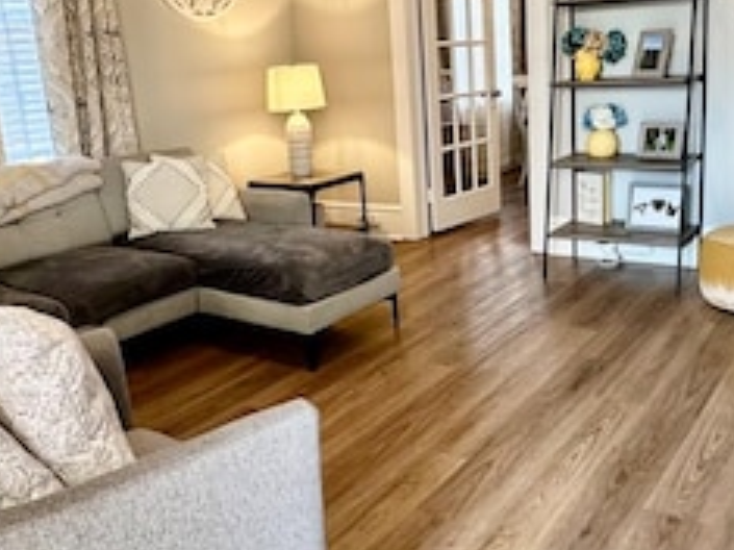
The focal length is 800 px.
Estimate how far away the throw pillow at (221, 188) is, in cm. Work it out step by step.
Endpoints: (206, 155), (233, 220)
True span: about 34.8 cm
Span in the image = sqrt((233 - 206)^2 + (220 - 155)^2) = 70 px
Depth = focal length * true span / span in the image = 800 * 34.8 / 70 = 397.7 cm
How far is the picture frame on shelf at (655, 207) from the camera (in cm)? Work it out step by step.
Endpoints: (629, 208), (683, 208)
True span: about 29.8 cm
Span in the image = 683 - 629 = 54 px
Depth = focal length * true span / span in the image = 800 * 29.8 / 54 = 441.5 cm
